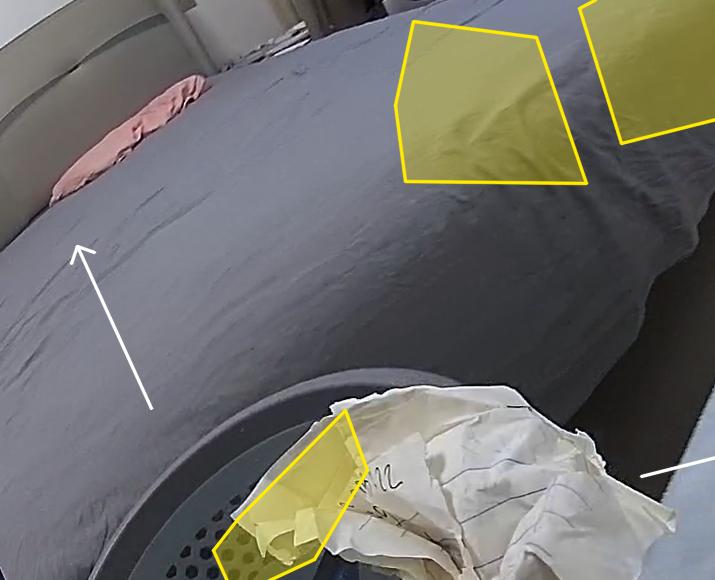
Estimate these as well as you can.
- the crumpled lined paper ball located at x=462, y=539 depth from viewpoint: 9.2 cm.
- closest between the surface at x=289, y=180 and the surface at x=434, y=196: The surface at x=434, y=196.
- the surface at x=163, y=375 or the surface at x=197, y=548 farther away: The surface at x=163, y=375.
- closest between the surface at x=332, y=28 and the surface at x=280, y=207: The surface at x=280, y=207.
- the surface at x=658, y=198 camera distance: 59.1 cm.
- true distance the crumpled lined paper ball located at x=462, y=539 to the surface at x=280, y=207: 45.5 cm.
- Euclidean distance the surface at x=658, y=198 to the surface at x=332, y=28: 158.6 cm.
